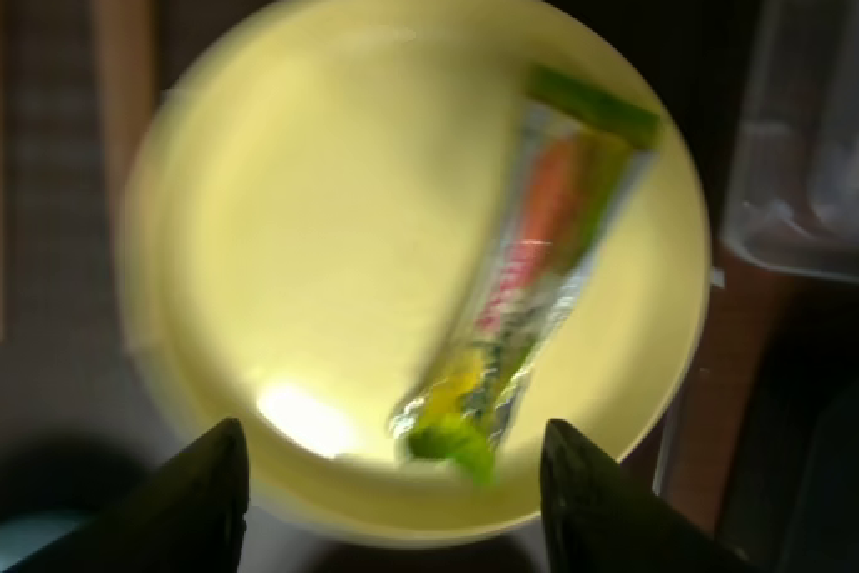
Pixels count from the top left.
What is the forward (approach-axis) distance from the jaw tips to the yellow plate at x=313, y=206? Use centimeters.
=> 10.3cm
Relative to the hand, does the yellow plate fall on the left or right?
=> Left
For the tool to point directly at the yellow plate, does it move up or down in the camera picture?
=> Up
